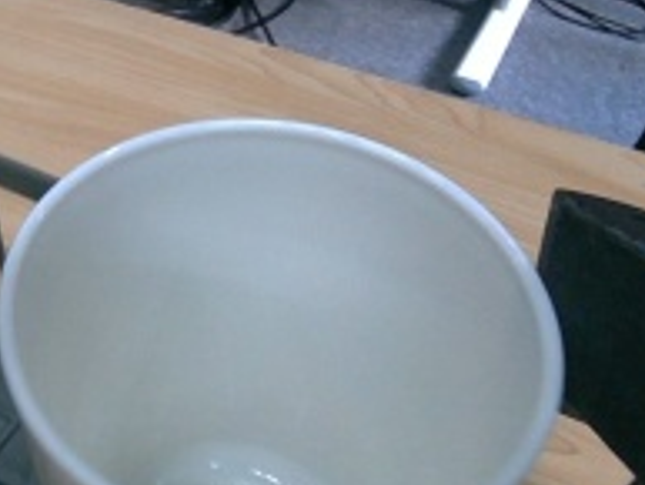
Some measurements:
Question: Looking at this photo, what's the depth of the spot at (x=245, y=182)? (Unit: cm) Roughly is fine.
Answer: 11 cm from the camera.

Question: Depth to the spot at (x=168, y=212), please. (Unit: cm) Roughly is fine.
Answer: Roughly 11 cm from the viewpoint.

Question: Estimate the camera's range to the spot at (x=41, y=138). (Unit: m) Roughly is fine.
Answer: About 0.34 m from the camera.

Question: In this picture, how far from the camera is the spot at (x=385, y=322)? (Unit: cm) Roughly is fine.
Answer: Roughly 12 cm.

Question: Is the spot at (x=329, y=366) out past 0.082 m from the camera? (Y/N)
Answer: Y

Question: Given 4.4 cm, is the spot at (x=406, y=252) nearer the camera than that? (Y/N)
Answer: N

